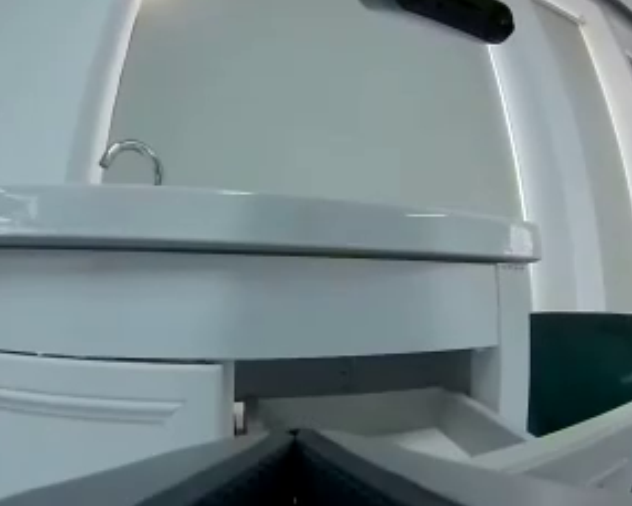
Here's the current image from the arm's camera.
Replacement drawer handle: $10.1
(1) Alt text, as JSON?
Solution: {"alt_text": "Low view of a white vanity with a curved chrome faucet and an open drawer"}
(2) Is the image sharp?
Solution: No, it's slightly soft.
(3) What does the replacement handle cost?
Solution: The replacement drawer handle costs $10.1.
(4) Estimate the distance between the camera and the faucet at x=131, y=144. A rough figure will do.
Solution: About 0.61 m from the camera.
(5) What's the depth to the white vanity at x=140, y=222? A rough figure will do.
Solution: Estimated at 0.24 m.
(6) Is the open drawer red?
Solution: No, it's white.
